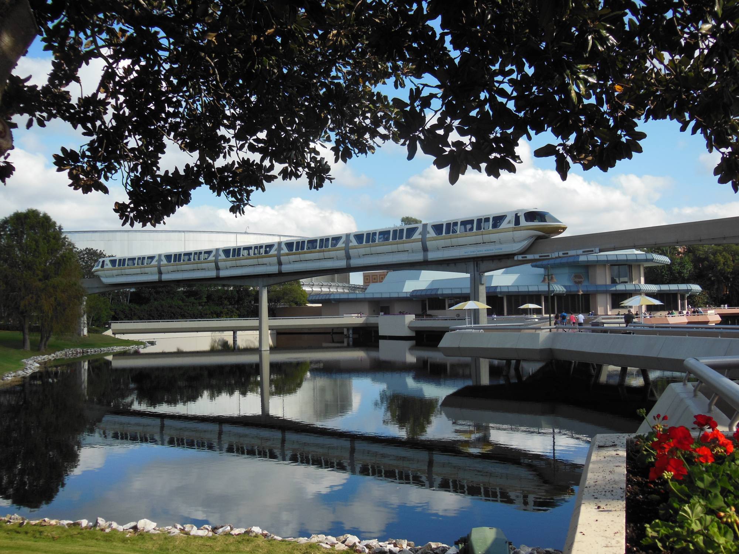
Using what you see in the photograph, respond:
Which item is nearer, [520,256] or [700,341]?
[700,341]

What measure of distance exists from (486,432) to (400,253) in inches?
1035

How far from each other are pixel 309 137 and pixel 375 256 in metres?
34.3

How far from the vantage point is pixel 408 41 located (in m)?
5.64

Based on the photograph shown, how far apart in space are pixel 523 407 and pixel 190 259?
39233mm

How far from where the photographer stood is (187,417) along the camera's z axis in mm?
19797

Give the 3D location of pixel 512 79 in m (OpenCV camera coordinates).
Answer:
(1.30, -1.78, 5.30)

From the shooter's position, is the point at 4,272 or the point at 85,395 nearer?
the point at 85,395

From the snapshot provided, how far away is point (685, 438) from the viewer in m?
3.72

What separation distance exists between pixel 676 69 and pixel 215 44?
5.23m

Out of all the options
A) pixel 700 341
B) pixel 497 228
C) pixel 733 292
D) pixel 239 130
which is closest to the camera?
pixel 239 130

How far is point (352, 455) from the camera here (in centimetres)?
1398

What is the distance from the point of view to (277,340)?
69.4 meters

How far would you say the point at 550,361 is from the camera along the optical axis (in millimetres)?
35594

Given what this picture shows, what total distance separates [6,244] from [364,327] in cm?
3506

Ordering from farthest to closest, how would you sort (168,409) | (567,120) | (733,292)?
(733,292), (168,409), (567,120)

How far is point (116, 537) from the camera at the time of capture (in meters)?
8.52

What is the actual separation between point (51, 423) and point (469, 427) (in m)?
12.9

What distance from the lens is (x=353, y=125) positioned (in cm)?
927

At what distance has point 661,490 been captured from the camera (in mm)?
4160

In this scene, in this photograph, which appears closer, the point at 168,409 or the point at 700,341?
the point at 700,341

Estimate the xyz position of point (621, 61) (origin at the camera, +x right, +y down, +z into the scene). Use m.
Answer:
(2.39, -2.05, 5.56)

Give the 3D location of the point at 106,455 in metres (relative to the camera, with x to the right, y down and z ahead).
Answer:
(-6.42, 4.36, 14.29)
